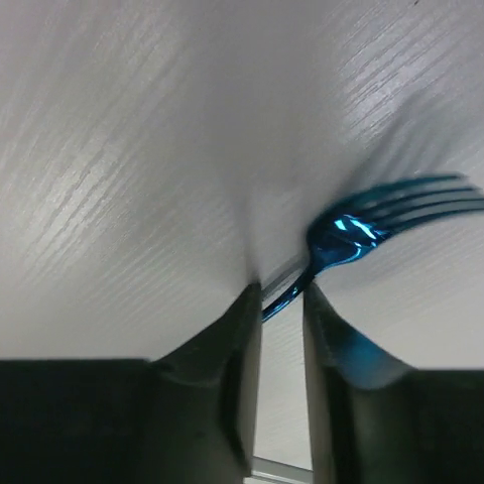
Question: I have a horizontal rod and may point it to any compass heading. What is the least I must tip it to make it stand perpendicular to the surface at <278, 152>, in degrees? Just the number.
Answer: 90

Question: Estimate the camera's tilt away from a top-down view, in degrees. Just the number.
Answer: 47

